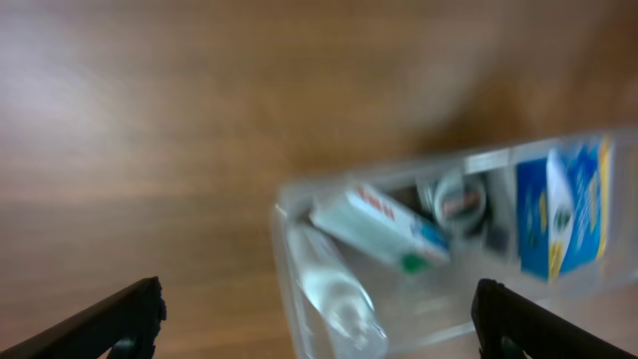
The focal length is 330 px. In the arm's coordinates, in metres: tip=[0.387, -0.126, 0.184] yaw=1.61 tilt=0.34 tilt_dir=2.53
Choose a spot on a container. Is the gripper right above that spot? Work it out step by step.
Container: pixel (422, 302)
Going straight down, the gripper lands at: (272, 177)
Error right in the image ≈ 0.159 m
Error up in the image ≈ -0.143 m
Image right, in the arm's axes = (cos(yaw), sin(yaw)) = (cos(1.61), sin(1.61)) = (-0.039, 0.999)
Image up, in the arm's axes = (-sin(yaw), cos(yaw)) = (-0.999, -0.039)
Move = error right × image right + error up × image up = 0.159 × (-0.039, 0.999) + (-0.143) × (-0.999, -0.039) = (0.137, 0.164) m
New position = tip + move = (0.387, -0.126) + (0.137, 0.164) = (0.524, 0.038) m
Length of the move = √(0.137² + 0.164²) = 0.214 m
Lined up (within 0.02 m)? 0.214 ≥ 0.02, so no
